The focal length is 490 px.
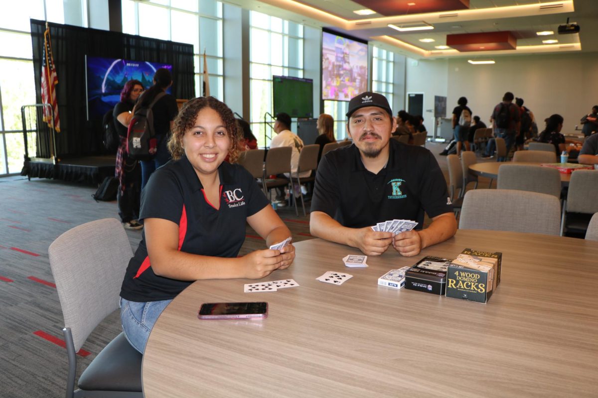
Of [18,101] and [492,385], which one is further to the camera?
[18,101]

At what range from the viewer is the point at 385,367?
1.00m

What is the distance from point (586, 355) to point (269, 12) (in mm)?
11363

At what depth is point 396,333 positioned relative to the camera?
45.4 inches

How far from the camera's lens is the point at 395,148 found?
2340 millimetres

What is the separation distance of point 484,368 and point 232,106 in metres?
11.3

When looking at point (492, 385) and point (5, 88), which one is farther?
point (5, 88)

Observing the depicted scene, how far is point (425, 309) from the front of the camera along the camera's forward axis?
1.30 m

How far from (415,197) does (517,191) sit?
0.58 m

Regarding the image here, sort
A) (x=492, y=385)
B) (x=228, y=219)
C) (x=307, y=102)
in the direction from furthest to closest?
1. (x=307, y=102)
2. (x=228, y=219)
3. (x=492, y=385)

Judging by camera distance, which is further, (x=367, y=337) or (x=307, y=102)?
(x=307, y=102)

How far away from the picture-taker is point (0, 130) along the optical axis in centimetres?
870

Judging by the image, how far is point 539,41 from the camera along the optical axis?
50.2 ft

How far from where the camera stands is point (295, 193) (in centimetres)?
637

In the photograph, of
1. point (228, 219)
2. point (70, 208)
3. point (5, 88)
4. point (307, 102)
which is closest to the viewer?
point (228, 219)

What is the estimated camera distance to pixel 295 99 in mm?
12445

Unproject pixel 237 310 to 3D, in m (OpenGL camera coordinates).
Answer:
(-0.16, -0.29, -1.25)

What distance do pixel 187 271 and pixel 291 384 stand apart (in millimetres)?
707

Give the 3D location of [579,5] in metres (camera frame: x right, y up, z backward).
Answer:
(5.58, 3.85, -9.66)

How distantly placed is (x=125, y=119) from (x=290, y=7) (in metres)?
6.99

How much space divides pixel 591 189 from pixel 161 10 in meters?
9.66

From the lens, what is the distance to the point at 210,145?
180cm

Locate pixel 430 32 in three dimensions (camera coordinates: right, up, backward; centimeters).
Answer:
(368, 466, -1359)
